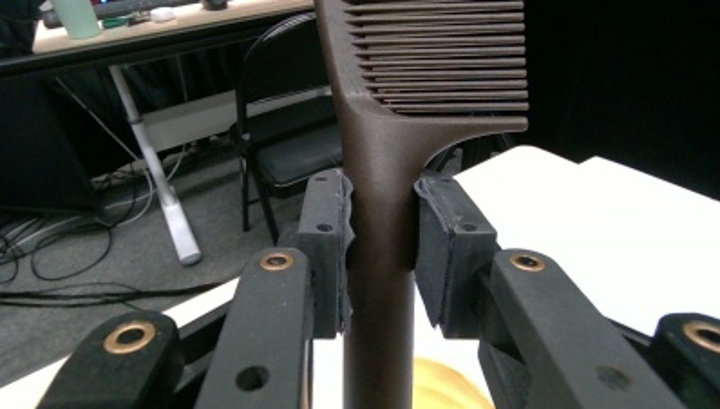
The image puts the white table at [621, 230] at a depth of 0.387 meters.
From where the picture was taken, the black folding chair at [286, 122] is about 1.145 meters away.
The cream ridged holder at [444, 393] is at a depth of 0.197 meters.
